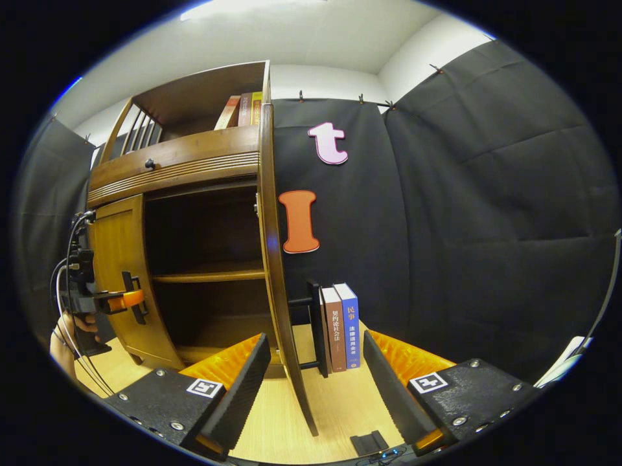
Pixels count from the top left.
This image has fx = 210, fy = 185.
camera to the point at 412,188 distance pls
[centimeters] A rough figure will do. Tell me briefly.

About 104 cm from the camera.

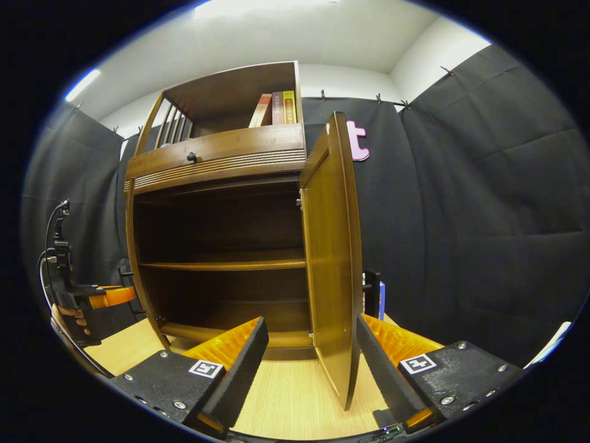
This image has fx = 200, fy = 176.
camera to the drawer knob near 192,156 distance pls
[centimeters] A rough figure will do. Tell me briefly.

About 41 cm from the camera.

